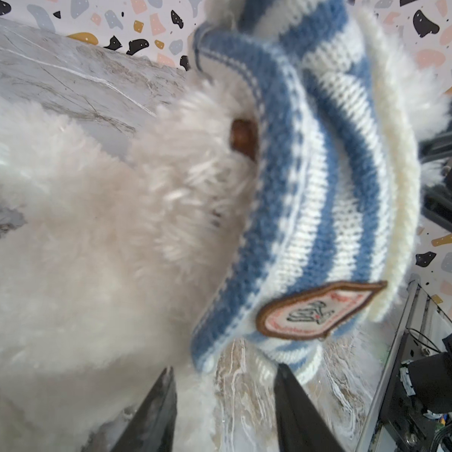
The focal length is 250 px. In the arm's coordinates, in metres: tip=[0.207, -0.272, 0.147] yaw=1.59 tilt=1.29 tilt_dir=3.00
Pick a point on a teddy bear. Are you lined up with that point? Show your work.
Teddy bear: at (318, 196)
Where the gripper would land if lowered straight down: (127, 444)
Error right in the picture ≈ -0.006 m (measured in the arm's xy plane; from this camera angle, the point appears right of the landing spot)
Error up in the picture ≈ 0.026 m
Picture right, in the arm's axes = (cos(yaw), sin(yaw)) = (cos(1.59), sin(1.59)) = (-0.019, 1.000)
Picture up, in the arm's axes = (-sin(yaw), cos(yaw)) = (-1.000, -0.019)
Move = error right × picture right + error up × picture up = -0.006 × (-0.019, 1.000) + 0.026 × (-1.000, -0.019) = (-0.026, -0.006) m
Target = tip + move = (0.207, -0.272) + (-0.026, -0.006) = (0.181, -0.278) m
Length of the move = √((-0.026)² + (-0.006)²) = 0.027 m
Lined up (within 0.02 m)? 0.027 ≥ 0.02, so no
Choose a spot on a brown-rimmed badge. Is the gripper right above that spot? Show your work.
Brown-rimmed badge: at (341, 295)
Where the gripper would land if lowered straight down: (127, 444)
Error right in the picture ≈ 0.015 m
Error up in the picture ≈ 0.013 m
Picture right, in the arm's axes = (cos(yaw), sin(yaw)) = (cos(1.59), sin(1.59)) = (-0.019, 1.000)
Picture up, in the arm's axes = (-sin(yaw), cos(yaw)) = (-1.000, -0.019)
Move = error right × picture right + error up × picture up = 0.015 × (-0.019, 1.000) + 0.013 × (-1.000, -0.019) = (-0.013, 0.015) m
Target = tip + move = (0.207, -0.272) + (-0.013, 0.015) = (0.194, -0.257) m
Length of the move = √((-0.013)² + 0.015²) = 0.01985 m
Lined up (within 0.02 m)? 0.01985 < 0.02, so yes
